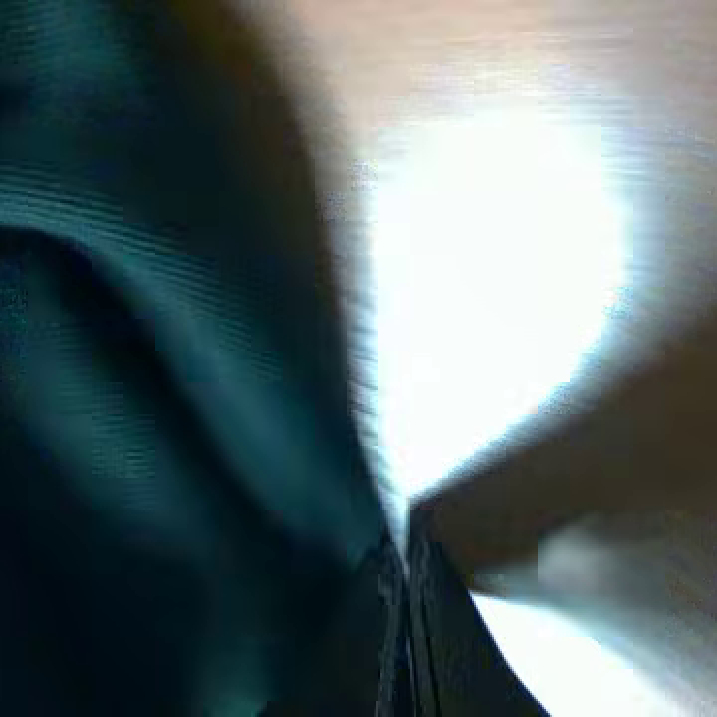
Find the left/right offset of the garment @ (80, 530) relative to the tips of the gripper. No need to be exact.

My estimate is 2 in left.

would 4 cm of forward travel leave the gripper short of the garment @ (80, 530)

no

